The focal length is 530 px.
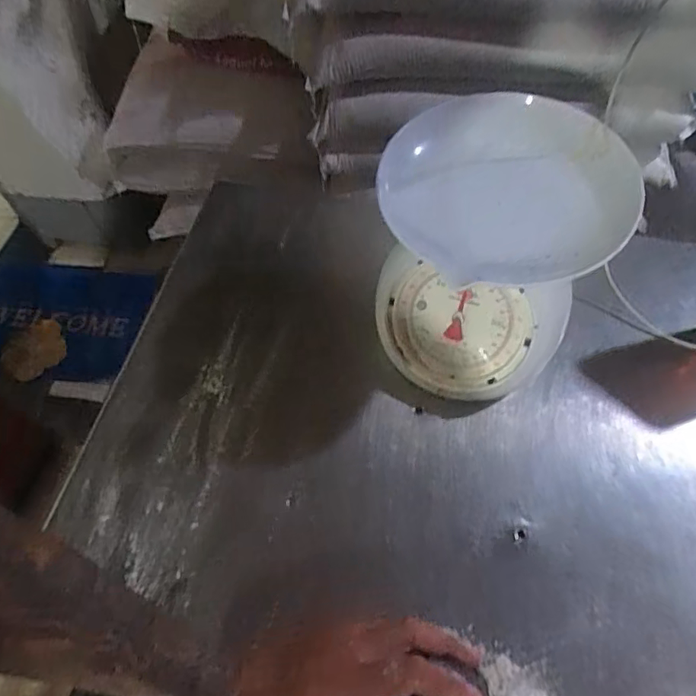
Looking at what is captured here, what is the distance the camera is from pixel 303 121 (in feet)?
3.398

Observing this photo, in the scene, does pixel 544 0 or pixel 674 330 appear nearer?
pixel 674 330

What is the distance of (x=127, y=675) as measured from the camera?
333 mm

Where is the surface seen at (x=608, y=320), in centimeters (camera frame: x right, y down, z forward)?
(25.1, -2.6, 51.4)

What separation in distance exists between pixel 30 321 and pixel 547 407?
1.665 metres

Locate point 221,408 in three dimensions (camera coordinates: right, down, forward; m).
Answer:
(-0.124, 0.059, 0.520)

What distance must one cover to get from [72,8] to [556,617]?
167.9 cm

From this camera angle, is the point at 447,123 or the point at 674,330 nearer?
the point at 447,123

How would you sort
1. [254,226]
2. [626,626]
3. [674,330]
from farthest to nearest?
[254,226] → [674,330] → [626,626]

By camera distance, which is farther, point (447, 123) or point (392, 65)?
point (392, 65)

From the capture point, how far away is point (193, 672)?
0.341 meters

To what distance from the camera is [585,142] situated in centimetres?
41.5

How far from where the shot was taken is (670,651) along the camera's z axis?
40.4 centimetres

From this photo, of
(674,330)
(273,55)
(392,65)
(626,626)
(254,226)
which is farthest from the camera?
(273,55)

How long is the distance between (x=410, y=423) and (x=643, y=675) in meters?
0.261

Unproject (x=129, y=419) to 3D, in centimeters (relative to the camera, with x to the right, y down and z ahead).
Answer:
(-21.5, 7.1, 52.6)

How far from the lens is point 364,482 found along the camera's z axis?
18.84 inches

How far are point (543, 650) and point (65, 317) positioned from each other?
1696mm

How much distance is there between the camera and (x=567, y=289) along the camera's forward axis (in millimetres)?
437

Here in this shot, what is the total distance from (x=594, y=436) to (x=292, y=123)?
2.748ft

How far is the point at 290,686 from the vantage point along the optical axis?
0.352 meters

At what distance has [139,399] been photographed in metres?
0.538

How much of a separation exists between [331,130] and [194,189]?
0.457 m
